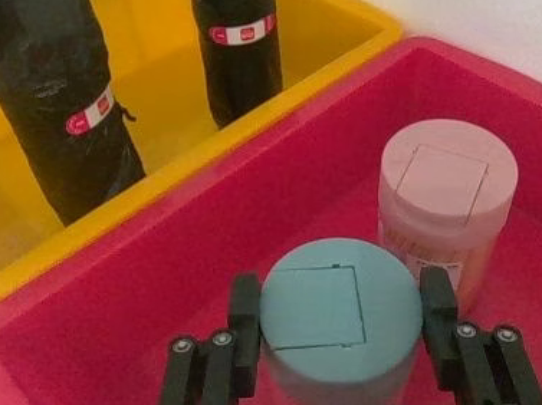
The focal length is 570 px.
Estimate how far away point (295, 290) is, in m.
0.164
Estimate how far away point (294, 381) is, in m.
0.153
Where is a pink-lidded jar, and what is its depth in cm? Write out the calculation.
Position in the image: (449, 173)
Edges: (380, 183), (498, 230)
Apparent size = √((498 - 380)² + (230 - 183)²) = 127 px
Real size ≈ 4.5 cm
Depth = focal length × real size / apparent size = 570 × 4.5 / 127 = 20.2 cm
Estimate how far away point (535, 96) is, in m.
0.254
